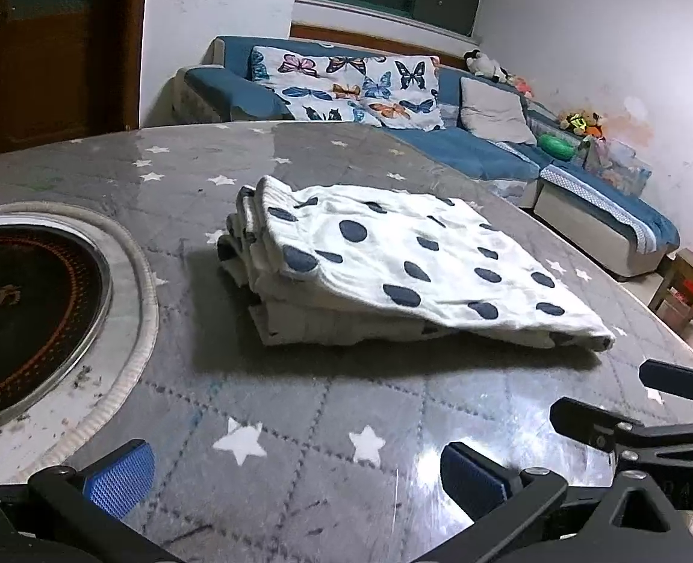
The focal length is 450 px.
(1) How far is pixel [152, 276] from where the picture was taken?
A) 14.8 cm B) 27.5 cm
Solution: B
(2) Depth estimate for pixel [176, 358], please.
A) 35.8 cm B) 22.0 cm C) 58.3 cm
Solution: B
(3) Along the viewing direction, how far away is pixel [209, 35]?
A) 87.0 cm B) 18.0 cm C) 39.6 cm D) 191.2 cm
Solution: D
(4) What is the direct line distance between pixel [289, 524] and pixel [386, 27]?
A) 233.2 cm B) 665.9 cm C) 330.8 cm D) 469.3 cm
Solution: C
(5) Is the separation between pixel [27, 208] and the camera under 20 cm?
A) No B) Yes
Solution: A
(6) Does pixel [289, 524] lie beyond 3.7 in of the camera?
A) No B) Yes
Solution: B
